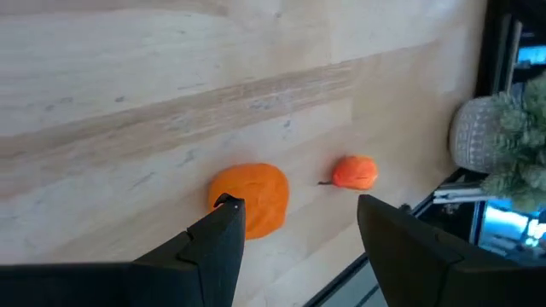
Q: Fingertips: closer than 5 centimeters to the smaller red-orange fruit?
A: Nope
